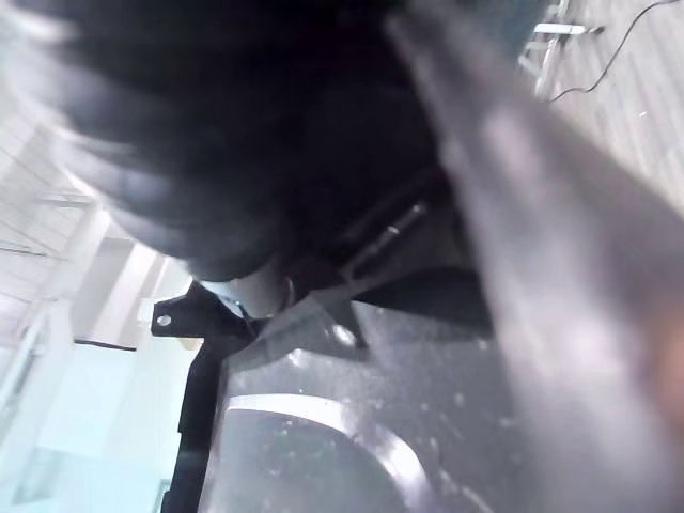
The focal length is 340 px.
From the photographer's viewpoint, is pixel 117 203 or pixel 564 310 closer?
pixel 117 203

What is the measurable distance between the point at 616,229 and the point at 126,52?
141 mm

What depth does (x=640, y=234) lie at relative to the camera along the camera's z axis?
0.101 meters

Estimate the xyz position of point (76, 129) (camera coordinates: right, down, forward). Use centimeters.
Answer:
(-6.4, -3.7, 8.7)

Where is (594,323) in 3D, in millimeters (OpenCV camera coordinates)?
(83, 16, 104)

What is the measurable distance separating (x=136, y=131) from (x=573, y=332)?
0.455ft

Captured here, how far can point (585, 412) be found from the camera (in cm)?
10.7

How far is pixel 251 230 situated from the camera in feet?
0.302

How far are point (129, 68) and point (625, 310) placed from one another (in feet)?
0.483

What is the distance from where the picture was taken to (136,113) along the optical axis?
8.3 cm

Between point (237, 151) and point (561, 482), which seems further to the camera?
point (561, 482)

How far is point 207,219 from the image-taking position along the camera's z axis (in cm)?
8.3

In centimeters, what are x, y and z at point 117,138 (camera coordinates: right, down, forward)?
(-5.2, -3.3, 8.4)

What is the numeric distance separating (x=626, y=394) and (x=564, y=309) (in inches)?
1.12

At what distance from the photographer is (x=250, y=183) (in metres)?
0.081

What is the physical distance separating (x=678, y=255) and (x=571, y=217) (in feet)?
0.099

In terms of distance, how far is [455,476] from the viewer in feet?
0.467

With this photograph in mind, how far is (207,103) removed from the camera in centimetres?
8.5

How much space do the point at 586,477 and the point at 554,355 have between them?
0.125 ft

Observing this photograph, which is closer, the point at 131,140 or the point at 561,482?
the point at 131,140

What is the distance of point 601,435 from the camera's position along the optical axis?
0.103 m
